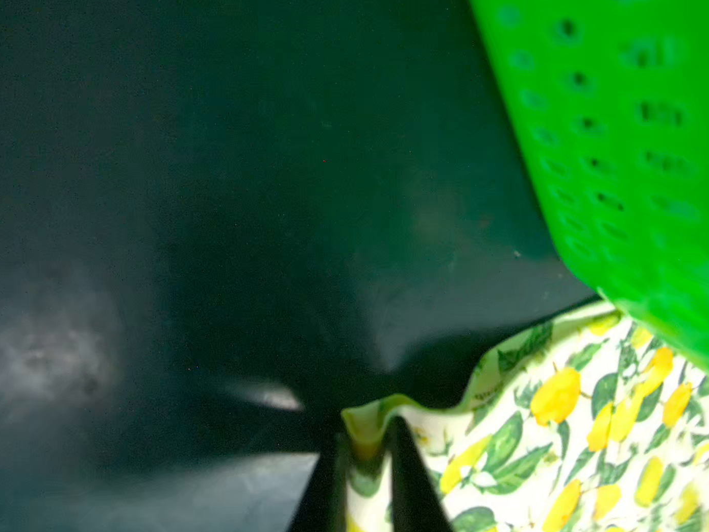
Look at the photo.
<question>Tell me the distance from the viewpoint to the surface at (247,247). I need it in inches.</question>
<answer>2.9 in.</answer>
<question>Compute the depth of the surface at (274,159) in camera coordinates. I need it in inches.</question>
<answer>2.8 in.</answer>
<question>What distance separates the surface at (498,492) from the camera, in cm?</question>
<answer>12.0 cm.</answer>
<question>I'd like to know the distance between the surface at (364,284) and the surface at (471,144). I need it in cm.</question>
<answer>4.2 cm.</answer>
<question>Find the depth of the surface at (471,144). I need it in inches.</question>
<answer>3.3 in.</answer>
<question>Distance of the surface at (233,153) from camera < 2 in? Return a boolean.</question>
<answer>False</answer>
